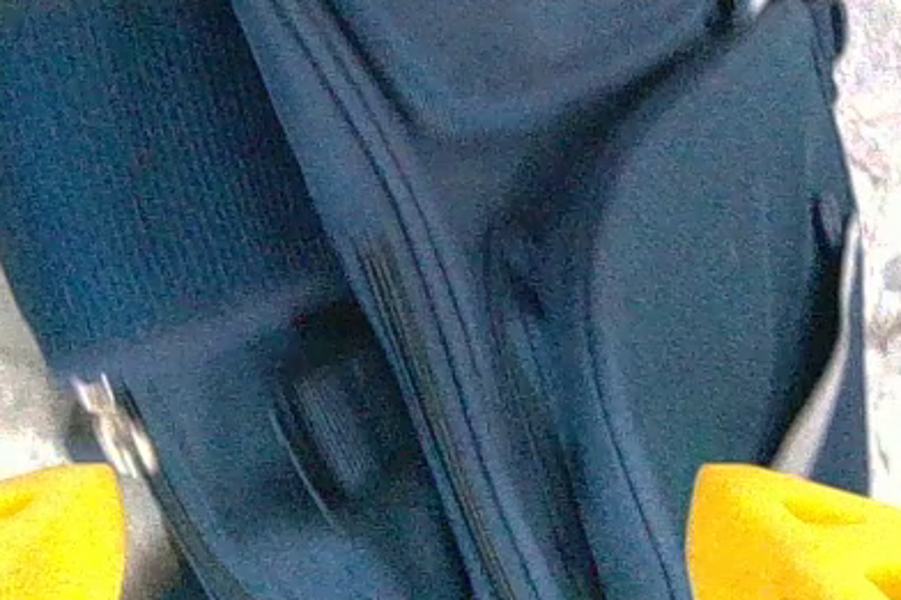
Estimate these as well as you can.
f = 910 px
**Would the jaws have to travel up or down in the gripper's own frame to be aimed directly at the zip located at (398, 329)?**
down

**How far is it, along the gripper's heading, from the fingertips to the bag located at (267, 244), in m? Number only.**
0.075

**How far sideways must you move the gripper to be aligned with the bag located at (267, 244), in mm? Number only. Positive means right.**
-25

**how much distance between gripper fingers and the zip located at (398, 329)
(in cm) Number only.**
7.9

